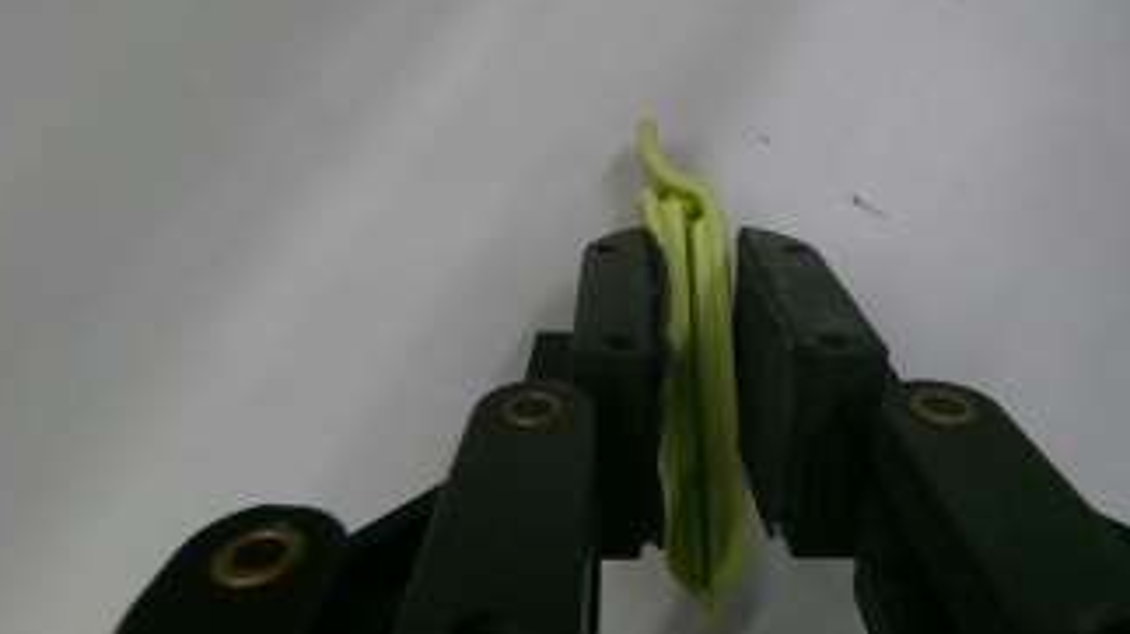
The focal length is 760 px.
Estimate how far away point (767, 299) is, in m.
0.08
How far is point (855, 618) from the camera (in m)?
0.10
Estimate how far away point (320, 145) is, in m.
0.13
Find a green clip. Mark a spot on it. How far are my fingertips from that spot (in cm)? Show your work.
Where the fingertips would meet: pixel (711, 308), depth: about 11.2 cm
Green clip: pixel (697, 401), depth: about 9.4 cm
Forward = object depth - fingertip depth = 9.4 - 11.2 = -1.8 cm
Right of the fingertips: about -0.3 cm
Down from the fingertips: about 1.1 cm
Straight-line distance = sqrt(forward^2 + right^2 + down^2) = sqrt((-1.8)^2 + (-0.3)^2 + 1.1^2) = 2.1 cm
